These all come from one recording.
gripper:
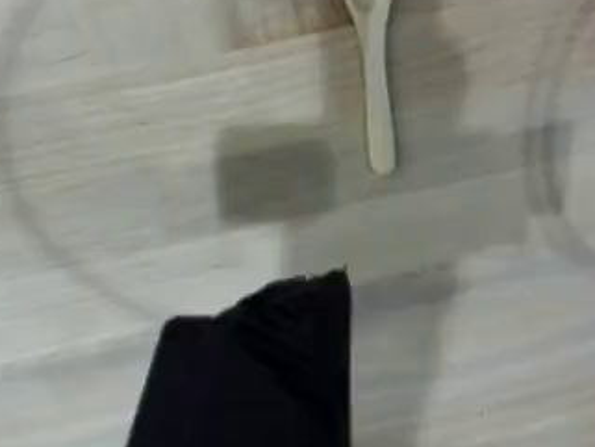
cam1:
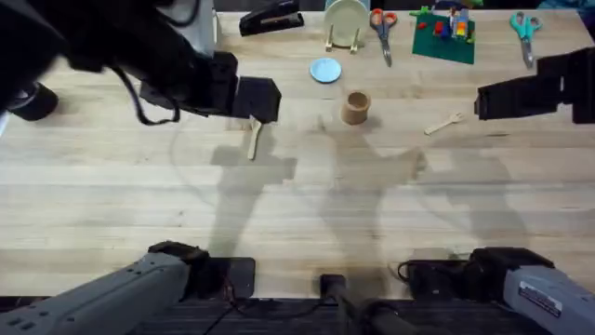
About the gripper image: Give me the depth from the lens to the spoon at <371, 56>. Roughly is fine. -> ~342 mm.
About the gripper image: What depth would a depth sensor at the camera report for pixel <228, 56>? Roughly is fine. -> ~343 mm.
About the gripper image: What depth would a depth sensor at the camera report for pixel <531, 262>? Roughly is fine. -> ~381 mm.
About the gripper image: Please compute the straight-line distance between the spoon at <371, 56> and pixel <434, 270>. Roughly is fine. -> ~124 mm.
